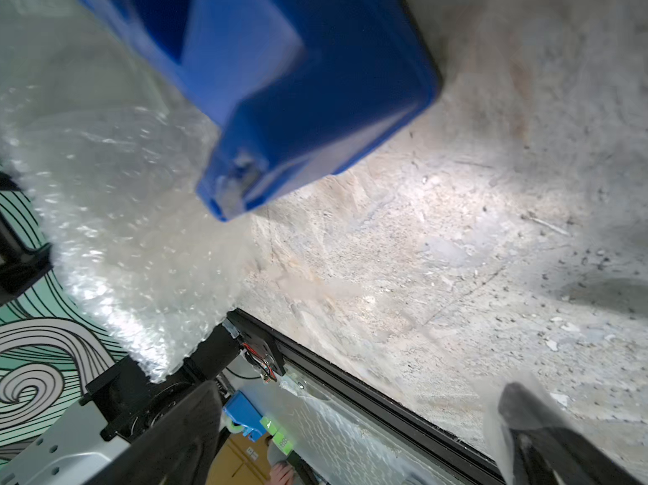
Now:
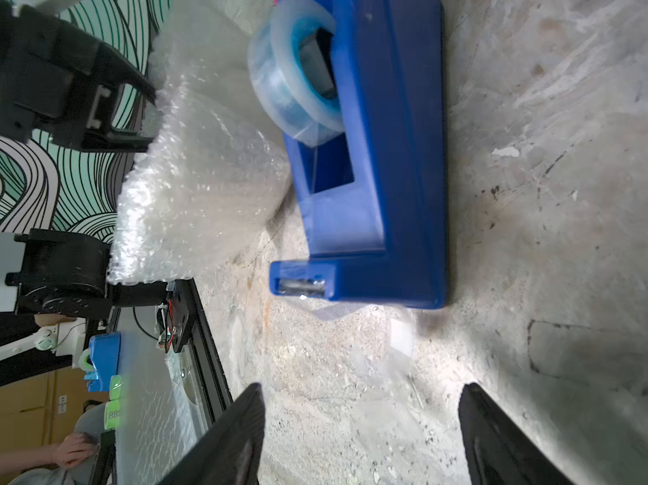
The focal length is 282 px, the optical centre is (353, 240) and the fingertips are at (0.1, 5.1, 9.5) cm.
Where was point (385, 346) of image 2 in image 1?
[468, 209]
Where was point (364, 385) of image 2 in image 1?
[471, 269]
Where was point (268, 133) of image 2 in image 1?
[147, 101]
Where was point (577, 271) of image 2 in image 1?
out of view
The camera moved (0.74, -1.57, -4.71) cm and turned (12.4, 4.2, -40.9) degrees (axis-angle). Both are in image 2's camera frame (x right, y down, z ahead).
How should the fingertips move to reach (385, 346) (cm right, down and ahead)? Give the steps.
In image 1: (468, 209)
Lens distortion: small
Corrected for the turn = (468, 209) rotated by (-12.4, -4.2, 40.9) degrees = (420, 341)
Disparity in x = 420 − 385 = 35 px
Pixels from centre = 420 − 353 = 67 px
Depth = (focal length × move right − pixels from centre × move ahead) / disparity = (282 × 0.74 − 67 × (-4.71)) / 35 = (208.68 − (-315.57)) / 35 = 524.25 / 35 = 15.0 cm
Right of the camera ≈ 1.7 cm
Down from the camera ≈ 5.3 cm
From the fingertips = (right, down, depth) − fingertips = (1.7, 5.3, 15.0) − (0.1, 5.1, 9.5) = (1.6, 0.2, 5.5) cm
Between the fingers? no
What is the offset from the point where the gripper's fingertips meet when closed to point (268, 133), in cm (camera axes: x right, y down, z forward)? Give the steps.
In image 1: (147, 101)
Lens distortion: small
Corrected for the turn = (147, 101) rotated by (-12.4, -4.2, 40.9) degrees = (256, 67)
Disparity in y = 67 − 133 = -66 px
Pixels from centre = 67 − 240 = -173 px
Depth = (focal length × move down − pixels from centre × move ahead) / disparity = (282 × (-1.57) − (-173) × (-4.71)) / (-66) = (-442.74 − 814.83) / (-66) = -1257.57 / (-66) = 19.1 cm
Right of the camera ≈ -5.8 cm
Down from the camera ≈ -6.7 cm
From the fingertips = (right, down, depth) − fingertips = (-5.8, -6.7, 19.1) − (0.1, 5.1, 9.5) = (-5.9, -11.8, 9.6) cm
Between the fingers? no
